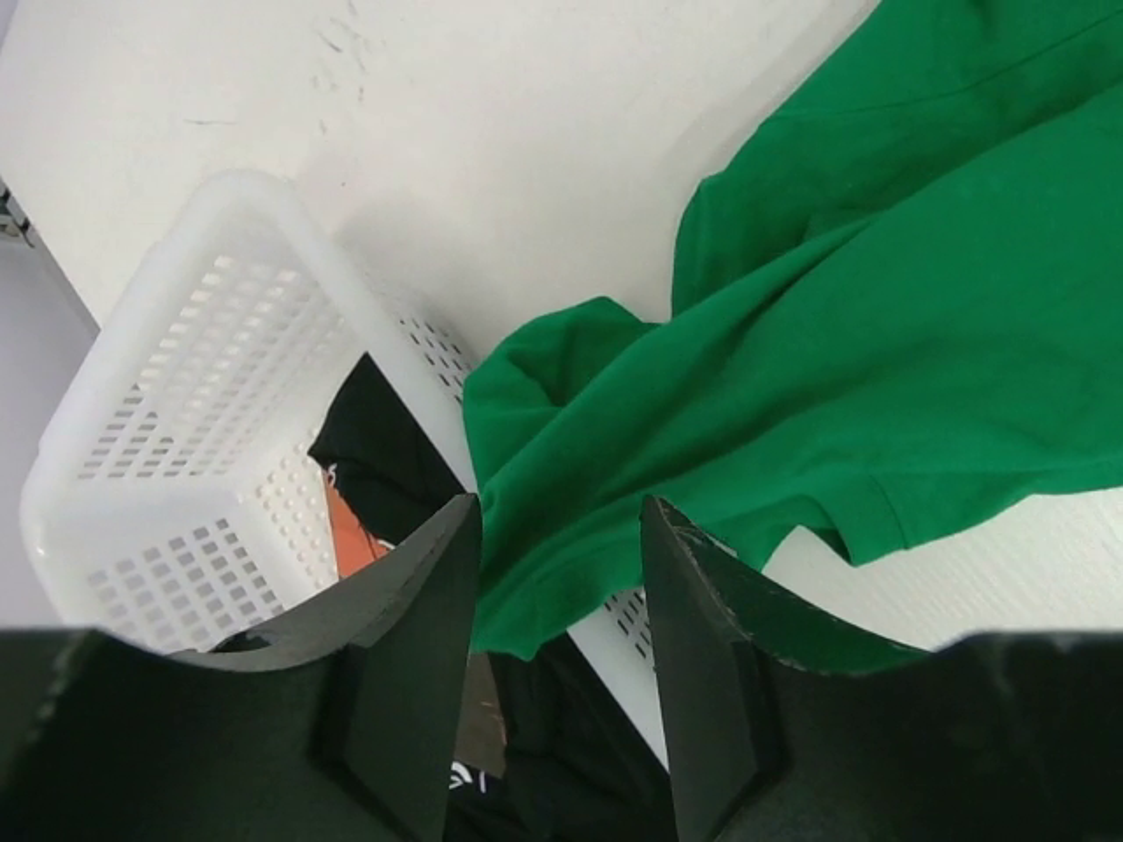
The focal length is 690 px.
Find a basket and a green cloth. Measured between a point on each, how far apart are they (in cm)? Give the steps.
Basket: at (193, 404), depth ≈ 33.5 cm
Green cloth: at (843, 351), depth ≈ 18.8 cm
Gap in the image plane ≈ 25.8 cm
Depth gap = 33.5 - 18.8 = 14.7 cm
Straight-line distance = sqrt(gap in the image plane^2 + depth gap^2) = sqrt(25.8^2 + 14.7^2) = 29.7 cm
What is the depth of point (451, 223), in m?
0.33
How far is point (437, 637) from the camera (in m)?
0.11
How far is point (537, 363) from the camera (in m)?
0.23
